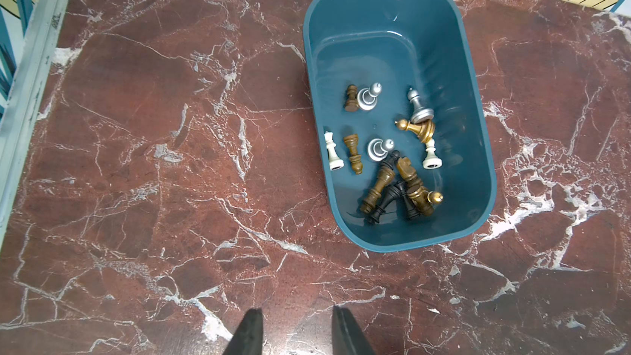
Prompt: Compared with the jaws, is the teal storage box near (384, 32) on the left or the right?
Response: Confirmed: right.

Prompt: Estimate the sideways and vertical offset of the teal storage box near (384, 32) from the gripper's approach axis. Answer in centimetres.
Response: Move 10.8 cm right and 9.4 cm up.

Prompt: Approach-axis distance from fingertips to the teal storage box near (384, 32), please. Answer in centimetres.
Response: Around 28.9 cm forward.

